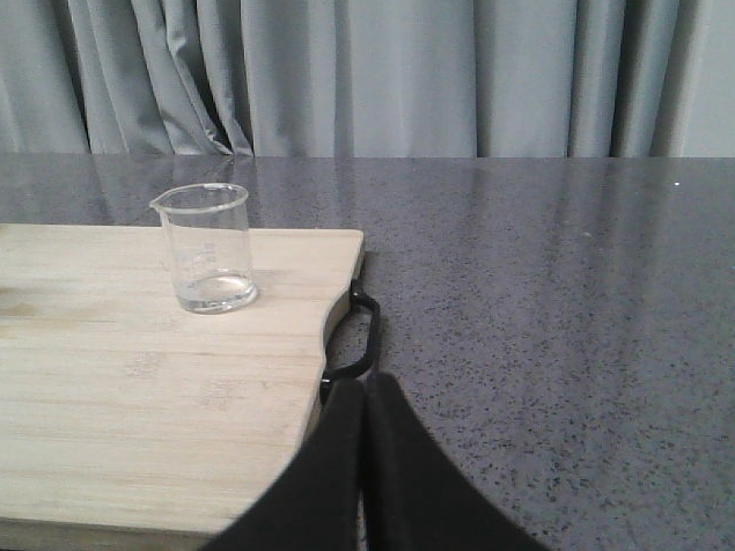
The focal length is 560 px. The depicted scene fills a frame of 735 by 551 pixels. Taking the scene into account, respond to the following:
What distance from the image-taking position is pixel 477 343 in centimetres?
31.3

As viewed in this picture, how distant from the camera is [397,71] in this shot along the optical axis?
698 millimetres

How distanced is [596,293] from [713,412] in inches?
4.74

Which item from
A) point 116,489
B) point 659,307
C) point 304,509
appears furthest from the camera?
point 659,307

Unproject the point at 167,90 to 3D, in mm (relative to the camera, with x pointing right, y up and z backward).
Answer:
(-256, 236, -725)

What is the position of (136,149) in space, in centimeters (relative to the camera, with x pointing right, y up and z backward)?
(-31.1, 16.9, -76.5)

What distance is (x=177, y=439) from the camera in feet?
0.723

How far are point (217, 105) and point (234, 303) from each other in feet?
1.564

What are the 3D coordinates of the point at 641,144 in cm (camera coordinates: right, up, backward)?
(33.8, 16.2, -69.8)

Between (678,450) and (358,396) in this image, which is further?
(678,450)

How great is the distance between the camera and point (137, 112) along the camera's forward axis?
2.436 ft

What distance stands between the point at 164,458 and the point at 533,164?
577 mm

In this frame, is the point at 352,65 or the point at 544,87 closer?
the point at 544,87

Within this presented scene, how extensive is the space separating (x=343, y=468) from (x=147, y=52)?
74.6 centimetres

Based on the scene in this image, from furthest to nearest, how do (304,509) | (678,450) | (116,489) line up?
(678,450)
(116,489)
(304,509)

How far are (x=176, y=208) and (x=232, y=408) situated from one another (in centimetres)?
13.0

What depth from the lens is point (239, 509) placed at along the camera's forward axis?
188 mm

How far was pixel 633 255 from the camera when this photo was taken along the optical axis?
0.422 metres

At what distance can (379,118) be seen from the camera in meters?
0.733

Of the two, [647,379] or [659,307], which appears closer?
[647,379]

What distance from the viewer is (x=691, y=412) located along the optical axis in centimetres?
25.7

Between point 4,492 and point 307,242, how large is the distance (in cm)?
24.5

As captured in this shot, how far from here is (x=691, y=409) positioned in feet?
0.852
